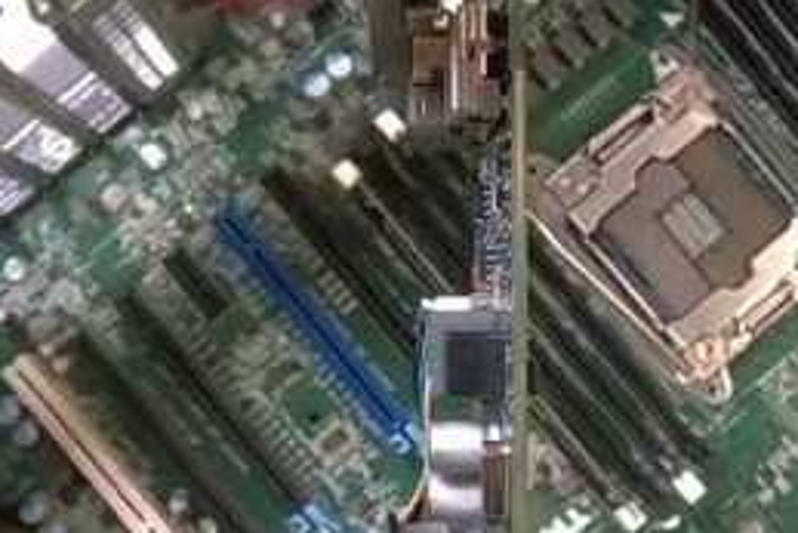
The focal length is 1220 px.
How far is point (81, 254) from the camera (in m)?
0.395
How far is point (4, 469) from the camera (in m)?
0.395
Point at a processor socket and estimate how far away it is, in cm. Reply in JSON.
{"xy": [667, 217], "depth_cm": 39.5}
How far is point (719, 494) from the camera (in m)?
0.398
